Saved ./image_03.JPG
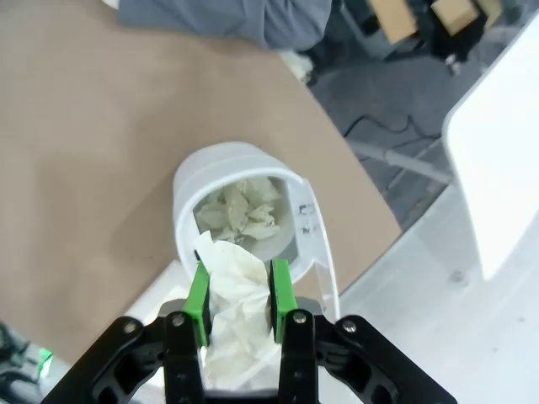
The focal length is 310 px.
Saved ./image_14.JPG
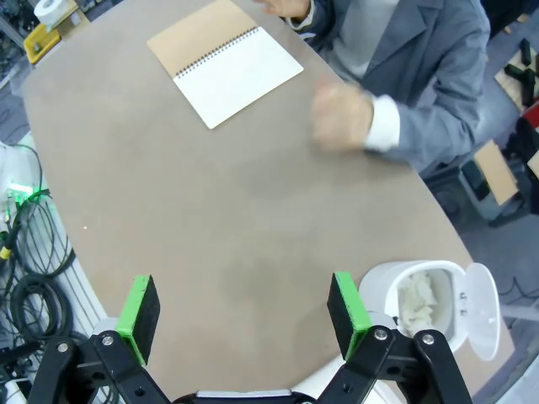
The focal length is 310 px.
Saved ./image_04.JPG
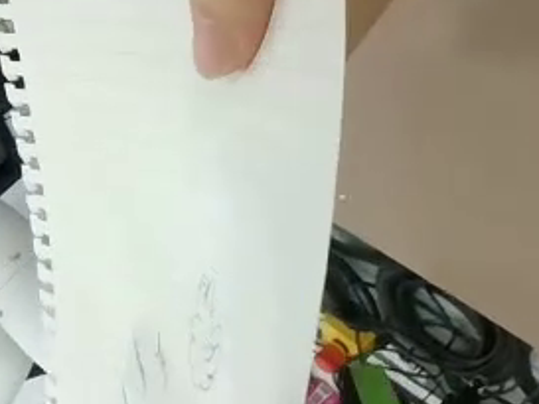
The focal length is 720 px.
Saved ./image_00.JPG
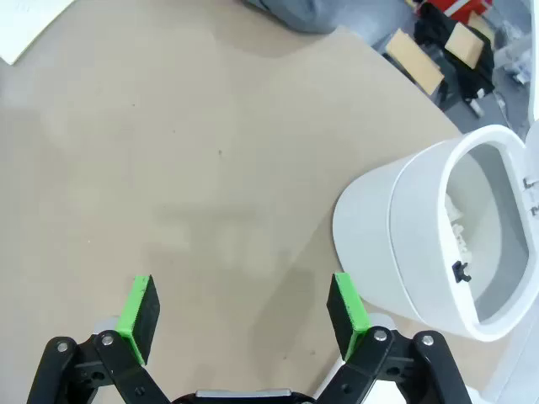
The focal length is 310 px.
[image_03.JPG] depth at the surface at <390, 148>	149.2cm
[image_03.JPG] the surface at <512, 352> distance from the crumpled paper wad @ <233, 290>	139.6cm
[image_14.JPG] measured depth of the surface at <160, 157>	51.4cm
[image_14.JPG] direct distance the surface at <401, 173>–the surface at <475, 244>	118.3cm
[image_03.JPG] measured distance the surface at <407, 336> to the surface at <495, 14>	172.9cm
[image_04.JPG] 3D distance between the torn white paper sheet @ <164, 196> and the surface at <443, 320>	74.0cm
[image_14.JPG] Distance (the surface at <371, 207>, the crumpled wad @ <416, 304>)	17.5cm
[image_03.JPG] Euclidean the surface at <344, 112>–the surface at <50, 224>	127.6cm
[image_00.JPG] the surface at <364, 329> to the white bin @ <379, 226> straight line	10.9cm
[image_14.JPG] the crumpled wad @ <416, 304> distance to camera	41.9cm
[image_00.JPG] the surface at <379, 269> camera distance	20.3cm
